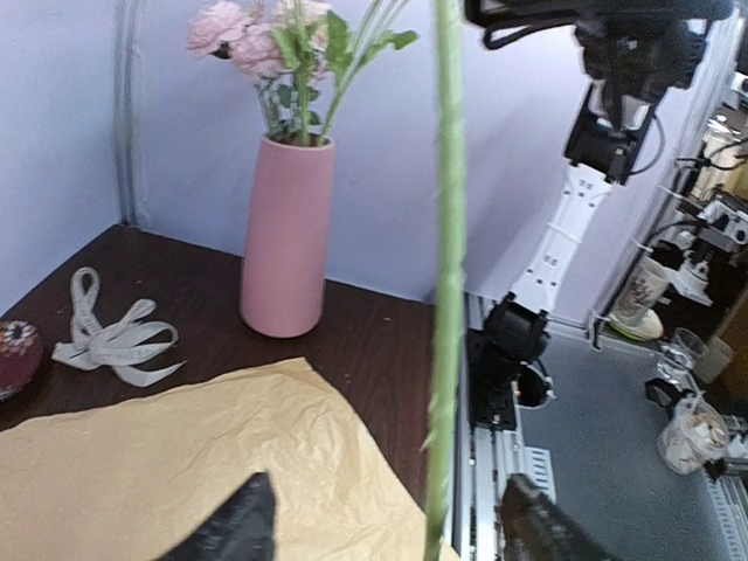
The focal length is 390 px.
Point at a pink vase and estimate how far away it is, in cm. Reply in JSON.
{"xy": [292, 193], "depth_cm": 42.7}
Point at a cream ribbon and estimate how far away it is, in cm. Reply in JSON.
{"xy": [97, 345], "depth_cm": 41.4}
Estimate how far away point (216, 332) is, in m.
0.527
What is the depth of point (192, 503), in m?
0.324
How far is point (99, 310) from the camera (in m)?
0.494
